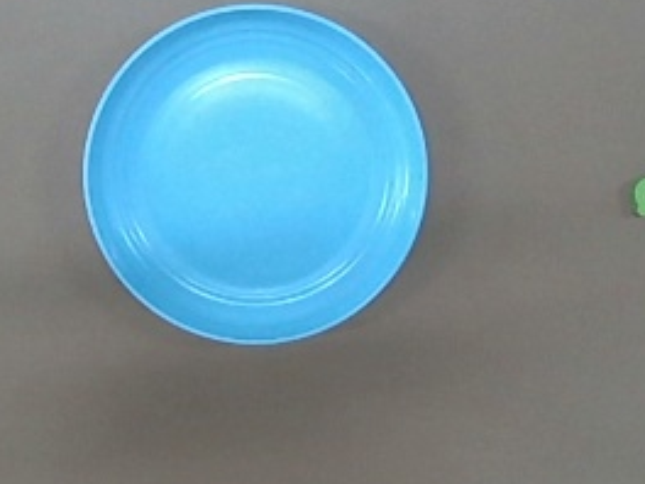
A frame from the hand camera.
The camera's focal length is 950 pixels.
1. Any idea how wide the blue plate is (centimetres)?
The blue plate is roughly 19.6 cm across.
2. How far does the blue plate lie from the point of view of this shot (centimetres)?
By my estimate, the blue plate is 56.2 cm from the camera.
